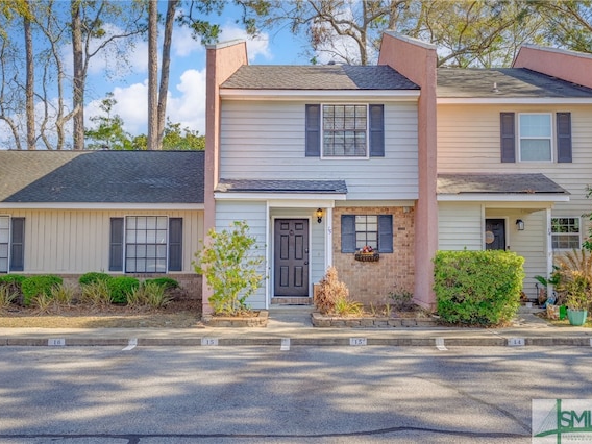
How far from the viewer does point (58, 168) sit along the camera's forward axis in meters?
15.6

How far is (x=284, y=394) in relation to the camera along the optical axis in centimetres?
601

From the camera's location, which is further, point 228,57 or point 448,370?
point 228,57

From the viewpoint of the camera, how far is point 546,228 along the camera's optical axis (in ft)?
39.5

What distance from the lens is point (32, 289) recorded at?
499 inches

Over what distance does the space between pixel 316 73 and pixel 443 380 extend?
34.4 ft

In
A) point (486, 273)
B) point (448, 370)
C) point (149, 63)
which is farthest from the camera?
point (149, 63)

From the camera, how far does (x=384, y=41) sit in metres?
16.4

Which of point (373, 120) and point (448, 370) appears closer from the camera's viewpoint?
point (448, 370)

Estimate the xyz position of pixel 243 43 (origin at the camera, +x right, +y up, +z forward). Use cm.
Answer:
(-156, 529, 1490)

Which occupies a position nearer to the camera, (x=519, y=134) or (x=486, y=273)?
(x=486, y=273)

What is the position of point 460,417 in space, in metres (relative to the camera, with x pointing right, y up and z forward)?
(1.69, -2.01, 5.13)

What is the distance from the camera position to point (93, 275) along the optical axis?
1305 centimetres

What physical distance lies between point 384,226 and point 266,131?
12.6ft

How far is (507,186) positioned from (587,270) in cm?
257

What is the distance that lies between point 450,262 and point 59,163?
12.4 m

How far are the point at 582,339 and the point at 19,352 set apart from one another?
32.0ft

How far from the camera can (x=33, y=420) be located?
5161 mm

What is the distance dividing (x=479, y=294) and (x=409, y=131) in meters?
4.57

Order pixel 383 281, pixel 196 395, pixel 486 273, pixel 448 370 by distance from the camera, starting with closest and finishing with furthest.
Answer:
1. pixel 196 395
2. pixel 448 370
3. pixel 486 273
4. pixel 383 281

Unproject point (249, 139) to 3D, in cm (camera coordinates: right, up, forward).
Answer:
(-115, 206, 1250)

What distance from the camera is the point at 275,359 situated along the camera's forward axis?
25.9 ft

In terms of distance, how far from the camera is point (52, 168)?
51.2 feet
